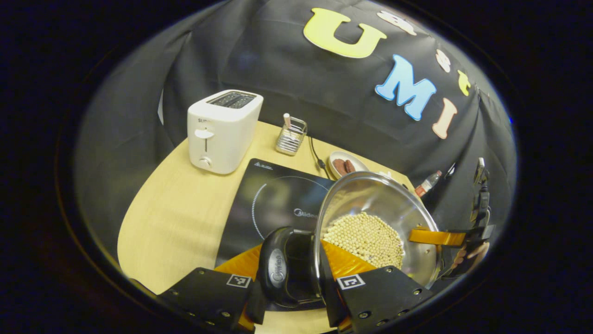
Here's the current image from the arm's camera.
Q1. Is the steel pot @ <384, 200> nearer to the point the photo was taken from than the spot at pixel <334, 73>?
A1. Yes

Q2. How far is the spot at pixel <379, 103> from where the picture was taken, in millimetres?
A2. 424

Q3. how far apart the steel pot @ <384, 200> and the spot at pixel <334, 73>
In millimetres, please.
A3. 429

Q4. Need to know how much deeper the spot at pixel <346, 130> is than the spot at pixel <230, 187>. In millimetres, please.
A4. 233

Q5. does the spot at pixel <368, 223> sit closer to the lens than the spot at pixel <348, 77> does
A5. Yes

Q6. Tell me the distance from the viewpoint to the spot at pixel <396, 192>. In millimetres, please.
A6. 241

